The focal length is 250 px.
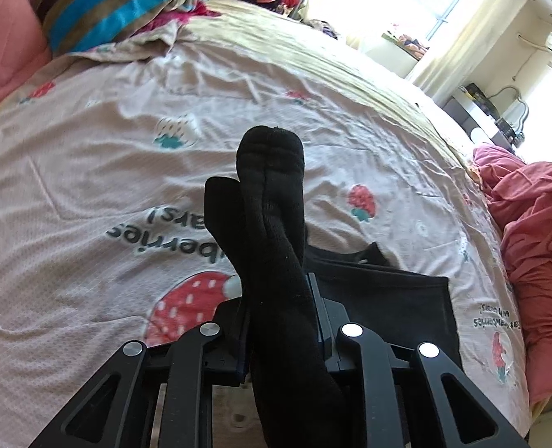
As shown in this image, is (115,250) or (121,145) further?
(121,145)

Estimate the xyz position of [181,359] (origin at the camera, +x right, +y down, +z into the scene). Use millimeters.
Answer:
(-28, 40, 64)

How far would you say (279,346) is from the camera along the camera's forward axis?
0.077 m

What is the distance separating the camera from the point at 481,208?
632 mm

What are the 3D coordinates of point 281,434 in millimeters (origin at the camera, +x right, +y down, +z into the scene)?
(2, 72, 64)

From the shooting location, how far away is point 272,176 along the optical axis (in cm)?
11.3

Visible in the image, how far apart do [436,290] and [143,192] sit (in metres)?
0.400

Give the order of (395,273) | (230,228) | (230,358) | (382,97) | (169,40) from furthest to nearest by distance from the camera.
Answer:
(382,97) → (169,40) → (395,273) → (230,228) → (230,358)

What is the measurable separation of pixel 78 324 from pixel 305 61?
2.790 ft

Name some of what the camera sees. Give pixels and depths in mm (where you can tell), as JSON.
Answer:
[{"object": "strawberry-print bedsheet", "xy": [94, 164], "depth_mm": 225}, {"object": "thick roll", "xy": [271, 190], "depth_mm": 110}, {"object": "black garment", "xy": [387, 300], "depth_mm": 278}, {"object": "striped cushion", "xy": [114, 5]}, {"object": "rumpled red blanket", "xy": [548, 238]}]

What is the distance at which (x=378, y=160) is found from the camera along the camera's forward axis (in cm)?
46.9

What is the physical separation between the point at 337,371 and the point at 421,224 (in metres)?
0.438

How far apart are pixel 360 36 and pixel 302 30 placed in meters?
1.457

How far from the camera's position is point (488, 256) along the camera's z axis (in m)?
0.464

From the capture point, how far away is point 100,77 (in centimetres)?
28.9

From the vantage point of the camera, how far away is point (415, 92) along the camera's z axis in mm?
1263

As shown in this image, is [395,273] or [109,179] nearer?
[109,179]

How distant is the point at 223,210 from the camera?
0.137 metres
